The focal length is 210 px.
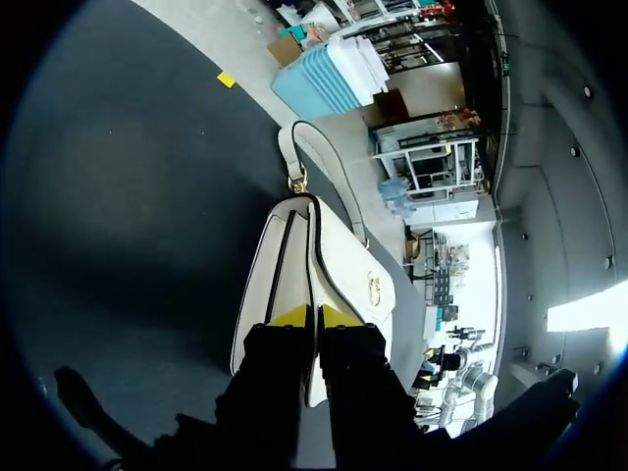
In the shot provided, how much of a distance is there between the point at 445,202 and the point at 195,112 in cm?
480.1

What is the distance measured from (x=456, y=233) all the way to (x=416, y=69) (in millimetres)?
4133

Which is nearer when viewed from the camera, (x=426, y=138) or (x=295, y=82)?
(x=295, y=82)

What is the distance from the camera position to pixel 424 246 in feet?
16.101

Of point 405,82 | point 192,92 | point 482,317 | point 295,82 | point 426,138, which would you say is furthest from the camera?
point 482,317

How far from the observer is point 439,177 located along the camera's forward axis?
354.4 cm

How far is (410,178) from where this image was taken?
3739mm

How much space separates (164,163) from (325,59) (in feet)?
4.567

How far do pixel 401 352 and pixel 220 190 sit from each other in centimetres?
76.0

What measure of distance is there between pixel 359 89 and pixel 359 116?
87.07 inches

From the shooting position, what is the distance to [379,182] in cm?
345.8

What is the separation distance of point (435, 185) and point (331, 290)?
448.3cm

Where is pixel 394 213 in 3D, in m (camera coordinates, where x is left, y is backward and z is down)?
(-1.561, -3.781, -0.387)

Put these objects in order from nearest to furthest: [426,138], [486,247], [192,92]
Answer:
[192,92] < [426,138] < [486,247]

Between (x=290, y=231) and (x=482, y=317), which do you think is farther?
(x=482, y=317)

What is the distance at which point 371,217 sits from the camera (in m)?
2.859

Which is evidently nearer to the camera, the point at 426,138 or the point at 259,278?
the point at 259,278

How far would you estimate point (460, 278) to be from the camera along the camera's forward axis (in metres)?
4.384

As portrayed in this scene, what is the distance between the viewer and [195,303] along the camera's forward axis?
10.9 centimetres

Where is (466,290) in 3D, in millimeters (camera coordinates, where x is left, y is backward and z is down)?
(-3981, -4193, 1497)

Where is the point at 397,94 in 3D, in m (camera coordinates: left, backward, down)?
(-1.735, -3.333, -2.865)

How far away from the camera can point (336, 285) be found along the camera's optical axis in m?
0.125

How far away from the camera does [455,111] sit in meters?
2.456
